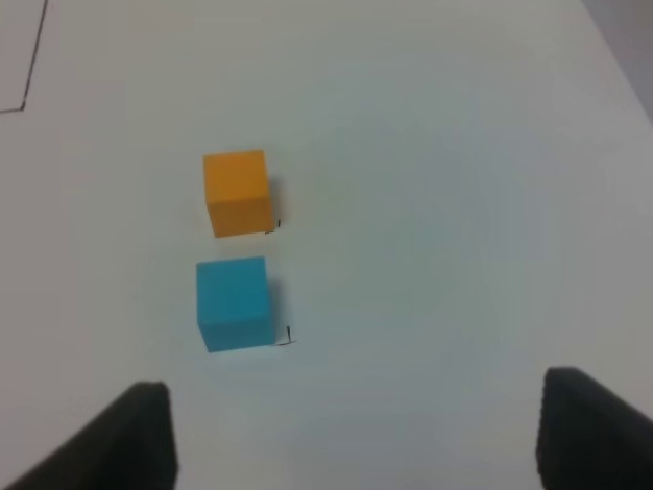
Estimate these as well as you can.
- Ranking the spot at (x=382, y=390) and the spot at (x=586, y=93) by distance from the camera, which comes out farther?
- the spot at (x=586, y=93)
- camera to the spot at (x=238, y=16) distance pls
- 0.569 m
- The spot at (x=586, y=93) is how far from the spot at (x=238, y=16)?
- 0.303 m
- distance camera the spot at (x=73, y=76)
- 0.523 m
- Tell me the distance from the viewpoint to the spot at (x=524, y=207).
- 0.447 m
